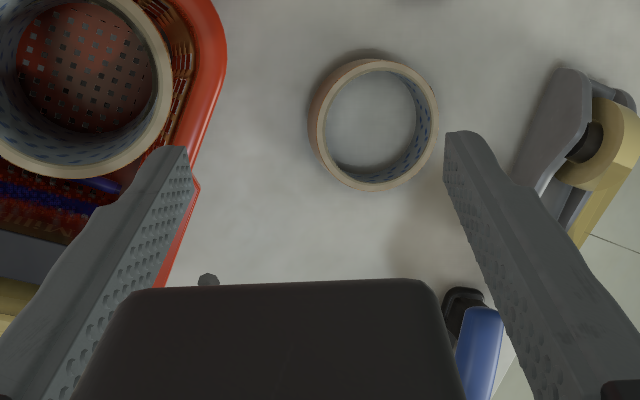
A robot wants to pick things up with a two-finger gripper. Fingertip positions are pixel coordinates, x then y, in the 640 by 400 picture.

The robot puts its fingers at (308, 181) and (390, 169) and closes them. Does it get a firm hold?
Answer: No

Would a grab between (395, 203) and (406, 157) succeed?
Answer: No

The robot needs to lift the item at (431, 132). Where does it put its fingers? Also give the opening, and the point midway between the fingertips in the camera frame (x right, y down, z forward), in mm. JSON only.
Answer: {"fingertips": [[384, 91], [403, 49]], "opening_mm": 31, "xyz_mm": [51, -90, 362]}

